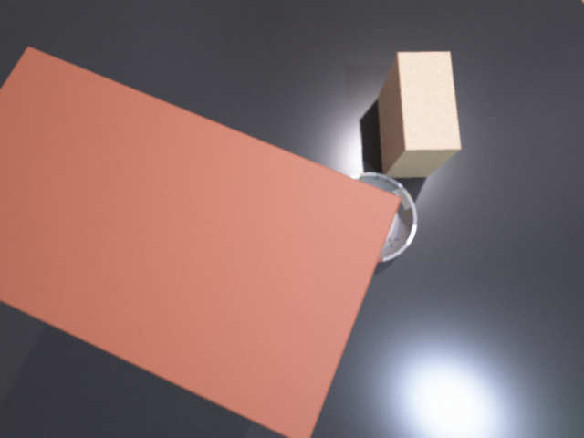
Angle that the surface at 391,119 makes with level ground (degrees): 90
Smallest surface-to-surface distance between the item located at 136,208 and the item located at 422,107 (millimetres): 106
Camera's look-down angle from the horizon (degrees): 79
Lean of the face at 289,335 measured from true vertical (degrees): 90
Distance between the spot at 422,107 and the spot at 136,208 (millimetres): 282
